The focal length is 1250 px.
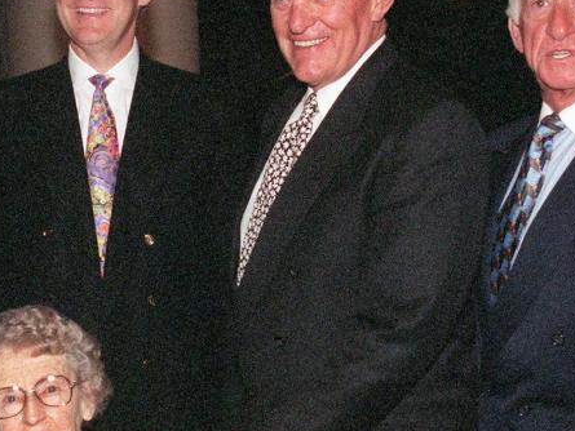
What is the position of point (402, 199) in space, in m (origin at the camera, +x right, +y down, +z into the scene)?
(0.18, -0.02, 1.96)

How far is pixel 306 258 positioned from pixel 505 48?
7522 millimetres

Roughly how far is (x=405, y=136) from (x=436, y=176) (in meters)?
0.08

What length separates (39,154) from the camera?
95.7 inches

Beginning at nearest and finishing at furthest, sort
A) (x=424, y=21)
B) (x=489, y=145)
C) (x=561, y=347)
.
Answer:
1. (x=561, y=347)
2. (x=489, y=145)
3. (x=424, y=21)

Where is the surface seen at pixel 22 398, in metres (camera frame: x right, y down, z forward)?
(-0.45, 0.31, 2.07)

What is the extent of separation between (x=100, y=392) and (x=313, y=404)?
0.47 metres

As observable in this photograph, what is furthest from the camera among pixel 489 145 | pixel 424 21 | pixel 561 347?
pixel 424 21

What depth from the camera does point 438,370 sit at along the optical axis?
204 cm

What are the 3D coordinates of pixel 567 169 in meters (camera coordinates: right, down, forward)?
(0.43, -0.07, 1.97)

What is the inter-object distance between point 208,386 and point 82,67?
2.27 feet

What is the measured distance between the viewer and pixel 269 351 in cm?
206

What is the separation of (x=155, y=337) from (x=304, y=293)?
1.62ft

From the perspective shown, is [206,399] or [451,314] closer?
[451,314]

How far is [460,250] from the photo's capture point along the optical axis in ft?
6.45

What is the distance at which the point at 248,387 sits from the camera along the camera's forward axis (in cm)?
214

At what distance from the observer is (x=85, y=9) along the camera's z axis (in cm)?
240

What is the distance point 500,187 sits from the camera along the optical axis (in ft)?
7.12

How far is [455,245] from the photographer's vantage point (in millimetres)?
1959

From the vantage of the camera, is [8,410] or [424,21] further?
[424,21]

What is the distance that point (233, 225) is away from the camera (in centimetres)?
240

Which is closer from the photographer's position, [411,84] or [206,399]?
[411,84]

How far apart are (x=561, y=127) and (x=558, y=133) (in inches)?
0.4
